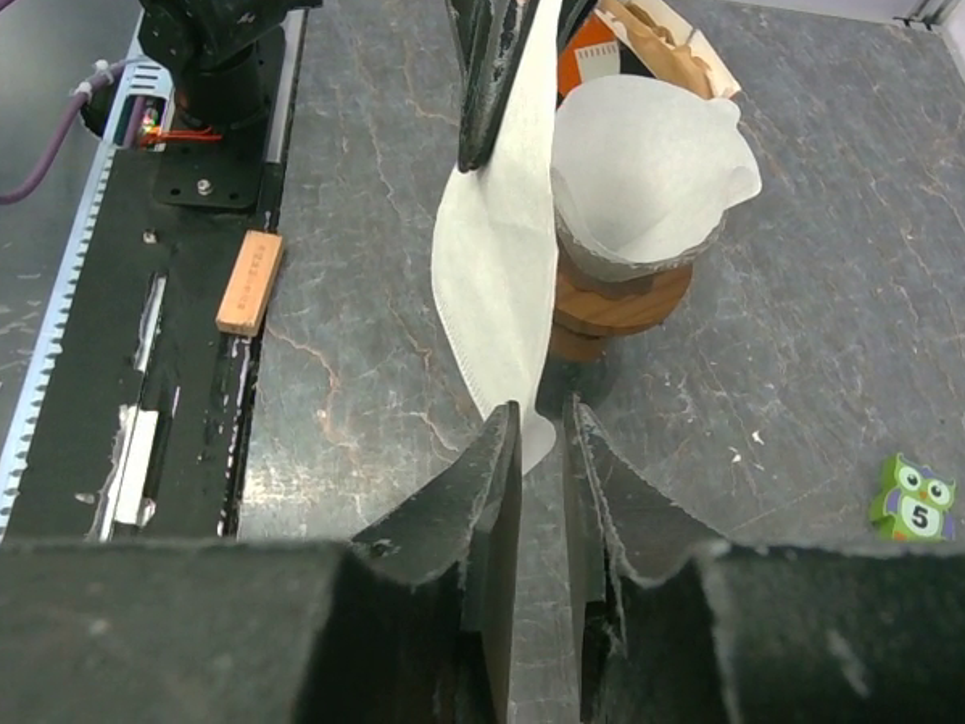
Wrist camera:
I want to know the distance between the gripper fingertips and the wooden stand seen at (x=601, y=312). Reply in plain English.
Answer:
The fingertips are 8.6in from the wooden stand seen at (x=601, y=312).
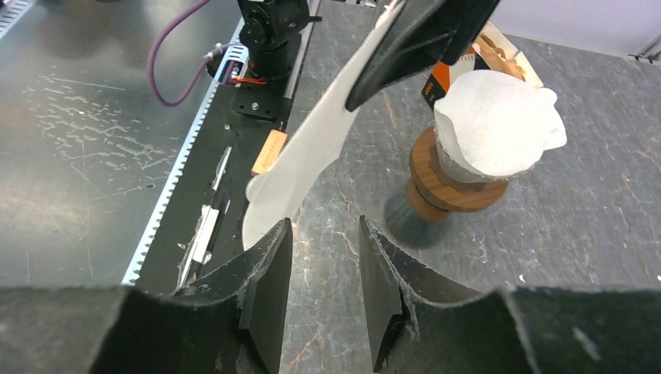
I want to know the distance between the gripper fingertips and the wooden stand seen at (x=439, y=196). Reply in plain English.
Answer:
The fingertips are 7.8in from the wooden stand seen at (x=439, y=196).
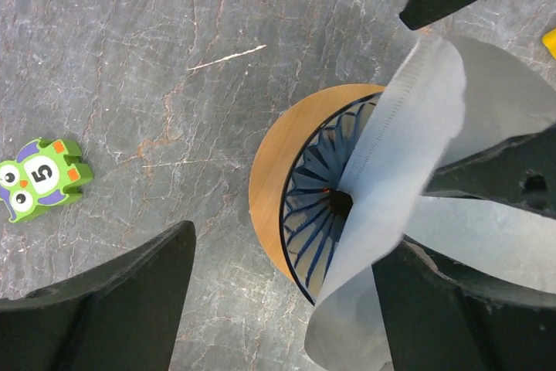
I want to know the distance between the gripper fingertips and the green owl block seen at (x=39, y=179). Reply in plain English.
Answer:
The fingertips are 8.9in from the green owl block seen at (x=39, y=179).
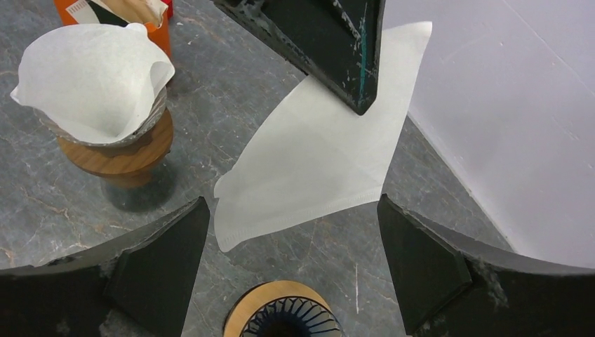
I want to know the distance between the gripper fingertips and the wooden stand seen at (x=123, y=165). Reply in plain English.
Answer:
The fingertips are 8.0in from the wooden stand seen at (x=123, y=165).
